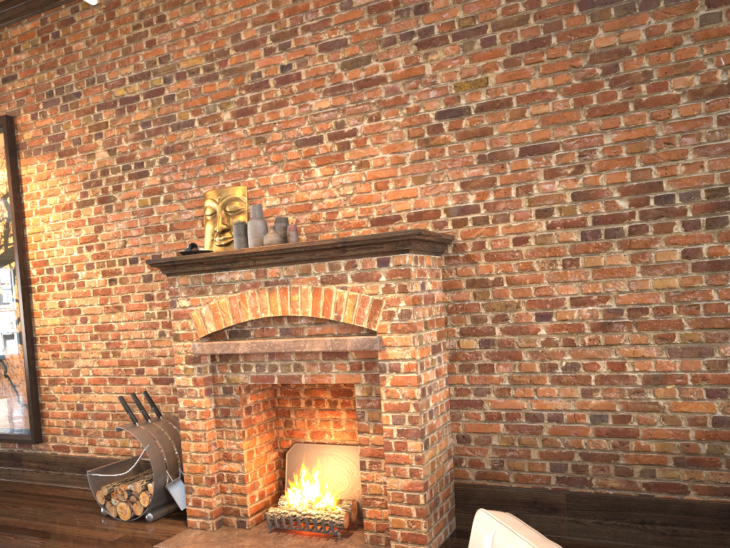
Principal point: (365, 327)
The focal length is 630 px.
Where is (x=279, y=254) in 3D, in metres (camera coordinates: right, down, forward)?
(-0.53, -0.45, 3.90)

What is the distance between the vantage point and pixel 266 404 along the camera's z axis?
4.59m

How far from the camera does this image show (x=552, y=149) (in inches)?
147

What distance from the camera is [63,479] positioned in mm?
5771

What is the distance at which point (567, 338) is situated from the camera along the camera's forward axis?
12.4 feet

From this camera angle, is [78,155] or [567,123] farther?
[78,155]

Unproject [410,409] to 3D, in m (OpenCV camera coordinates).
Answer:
(0.27, 0.47, 3.65)

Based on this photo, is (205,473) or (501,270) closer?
(501,270)

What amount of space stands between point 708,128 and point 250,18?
315 cm

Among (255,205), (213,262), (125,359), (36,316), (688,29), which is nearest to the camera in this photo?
(688,29)

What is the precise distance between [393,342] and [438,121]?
1.47 m

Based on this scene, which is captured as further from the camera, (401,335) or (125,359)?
(125,359)

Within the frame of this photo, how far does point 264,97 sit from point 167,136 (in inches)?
37.1

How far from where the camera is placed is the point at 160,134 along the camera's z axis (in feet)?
16.5

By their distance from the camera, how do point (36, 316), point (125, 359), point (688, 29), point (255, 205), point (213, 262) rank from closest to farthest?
point (688, 29) → point (213, 262) → point (255, 205) → point (125, 359) → point (36, 316)

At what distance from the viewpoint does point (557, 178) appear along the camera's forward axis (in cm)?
373

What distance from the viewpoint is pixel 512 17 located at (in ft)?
12.4

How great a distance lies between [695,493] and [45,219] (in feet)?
18.0

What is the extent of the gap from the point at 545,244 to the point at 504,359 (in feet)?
2.45

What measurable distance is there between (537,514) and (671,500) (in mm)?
766

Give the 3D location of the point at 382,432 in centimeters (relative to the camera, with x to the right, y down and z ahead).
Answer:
(11, 64, 385)

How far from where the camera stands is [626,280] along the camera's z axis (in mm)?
3603

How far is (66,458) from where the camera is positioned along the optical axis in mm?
5744
